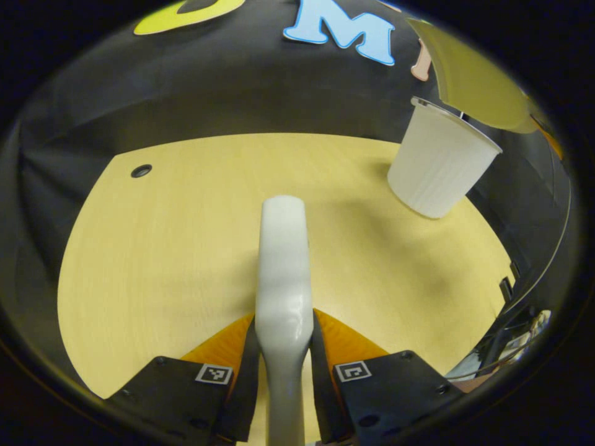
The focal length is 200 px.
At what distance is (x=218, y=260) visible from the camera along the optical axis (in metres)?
0.238

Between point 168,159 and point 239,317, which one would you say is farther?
point 168,159

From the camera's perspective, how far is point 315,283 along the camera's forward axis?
0.245 m

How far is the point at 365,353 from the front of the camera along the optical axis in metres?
0.079

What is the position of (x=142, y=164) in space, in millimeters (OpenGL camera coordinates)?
(-371, 164, -347)

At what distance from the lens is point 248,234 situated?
0.908 ft

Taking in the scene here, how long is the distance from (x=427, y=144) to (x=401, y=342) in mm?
381

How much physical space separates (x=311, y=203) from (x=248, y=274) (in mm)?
184

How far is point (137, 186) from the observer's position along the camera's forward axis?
0.970ft

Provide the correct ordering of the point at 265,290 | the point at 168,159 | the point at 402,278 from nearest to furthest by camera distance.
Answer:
the point at 265,290, the point at 402,278, the point at 168,159

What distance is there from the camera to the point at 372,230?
33.4 cm

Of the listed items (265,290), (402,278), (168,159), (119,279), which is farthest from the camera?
(168,159)

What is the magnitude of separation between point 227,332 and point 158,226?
236 mm

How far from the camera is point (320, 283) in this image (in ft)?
0.810

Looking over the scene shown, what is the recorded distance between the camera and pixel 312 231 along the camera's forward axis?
0.305 m

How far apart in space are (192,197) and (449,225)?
23.01 inches

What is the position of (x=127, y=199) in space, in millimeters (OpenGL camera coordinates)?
(-321, 52, -269)

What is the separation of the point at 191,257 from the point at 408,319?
1.068ft

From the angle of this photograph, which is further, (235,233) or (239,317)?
(235,233)

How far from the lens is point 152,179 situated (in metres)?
0.318

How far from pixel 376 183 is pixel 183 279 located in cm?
45.6

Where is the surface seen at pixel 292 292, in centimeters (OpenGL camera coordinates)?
(-0.2, -4.9, -11.7)

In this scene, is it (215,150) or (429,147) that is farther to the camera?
(215,150)
